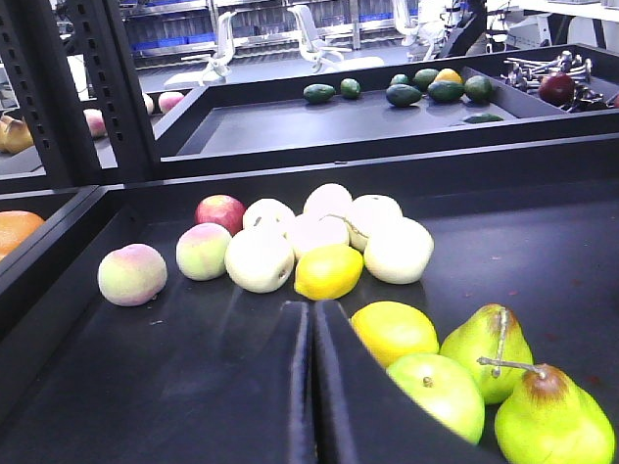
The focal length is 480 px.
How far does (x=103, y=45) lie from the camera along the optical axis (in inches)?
29.33

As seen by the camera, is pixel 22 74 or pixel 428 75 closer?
pixel 22 74

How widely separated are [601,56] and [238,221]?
3.971ft

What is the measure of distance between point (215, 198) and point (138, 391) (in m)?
0.318

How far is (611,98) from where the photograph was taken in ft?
3.859

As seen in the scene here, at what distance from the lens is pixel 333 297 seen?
57.9 centimetres

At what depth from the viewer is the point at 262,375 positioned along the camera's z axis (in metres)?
0.083

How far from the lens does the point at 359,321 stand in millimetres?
470

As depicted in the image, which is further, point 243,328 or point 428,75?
point 428,75

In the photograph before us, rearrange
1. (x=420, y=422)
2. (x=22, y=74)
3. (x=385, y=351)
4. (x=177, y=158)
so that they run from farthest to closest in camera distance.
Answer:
(x=177, y=158) > (x=22, y=74) > (x=385, y=351) > (x=420, y=422)

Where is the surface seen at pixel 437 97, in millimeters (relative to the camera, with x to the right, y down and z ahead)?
(348, -368, 1320)

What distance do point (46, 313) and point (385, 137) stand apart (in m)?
0.606

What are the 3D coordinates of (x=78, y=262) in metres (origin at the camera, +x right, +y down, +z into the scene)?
(-0.318, 0.042, 0.674)

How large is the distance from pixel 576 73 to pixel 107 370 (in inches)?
54.75

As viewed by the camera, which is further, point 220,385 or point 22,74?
point 22,74

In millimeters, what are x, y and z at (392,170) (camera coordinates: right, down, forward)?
(135, -101, 794)

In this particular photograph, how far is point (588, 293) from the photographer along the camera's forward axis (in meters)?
0.546

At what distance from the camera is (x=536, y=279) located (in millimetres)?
578

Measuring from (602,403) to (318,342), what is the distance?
1.375 feet

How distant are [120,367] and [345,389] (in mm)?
509

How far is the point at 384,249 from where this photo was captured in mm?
574

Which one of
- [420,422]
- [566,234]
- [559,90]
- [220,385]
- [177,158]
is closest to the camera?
[420,422]

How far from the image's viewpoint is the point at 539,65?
4.711 ft
